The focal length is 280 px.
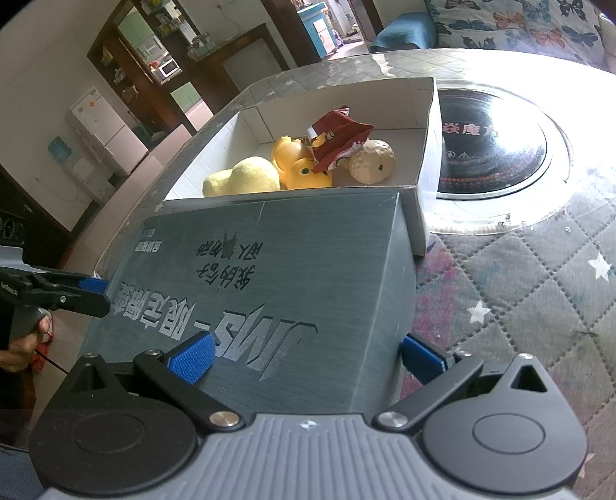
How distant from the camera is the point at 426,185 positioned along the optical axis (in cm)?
17.4

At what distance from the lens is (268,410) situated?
0.11 meters

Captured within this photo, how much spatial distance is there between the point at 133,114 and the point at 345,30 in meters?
3.35

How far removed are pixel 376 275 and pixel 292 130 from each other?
1.032 ft

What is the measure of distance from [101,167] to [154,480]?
4.52 m

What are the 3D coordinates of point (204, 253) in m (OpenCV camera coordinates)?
(-0.067, -0.007, 0.177)

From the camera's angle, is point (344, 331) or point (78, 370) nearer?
point (78, 370)

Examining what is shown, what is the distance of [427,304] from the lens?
0.18 meters

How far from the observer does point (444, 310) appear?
0.17 metres

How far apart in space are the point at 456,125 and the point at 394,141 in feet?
0.27

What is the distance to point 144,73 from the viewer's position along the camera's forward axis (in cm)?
287.2

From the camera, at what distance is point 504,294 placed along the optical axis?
16.0cm

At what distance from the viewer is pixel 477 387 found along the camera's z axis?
0.236 ft

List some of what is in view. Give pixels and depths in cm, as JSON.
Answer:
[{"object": "snack packet", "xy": [334, 138], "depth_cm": 22.3}, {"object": "open box", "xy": [246, 127], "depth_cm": 37.8}, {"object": "bench", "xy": [385, 62], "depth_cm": 44.8}, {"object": "inset induction cooktop", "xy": [497, 154], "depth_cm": 22.8}]

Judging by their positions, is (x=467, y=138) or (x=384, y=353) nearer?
(x=384, y=353)

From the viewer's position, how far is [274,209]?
0.17m

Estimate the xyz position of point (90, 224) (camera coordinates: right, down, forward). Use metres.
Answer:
(-2.937, -0.551, 3.028)

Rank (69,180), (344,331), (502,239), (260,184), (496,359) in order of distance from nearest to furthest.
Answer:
(344,331), (496,359), (502,239), (260,184), (69,180)
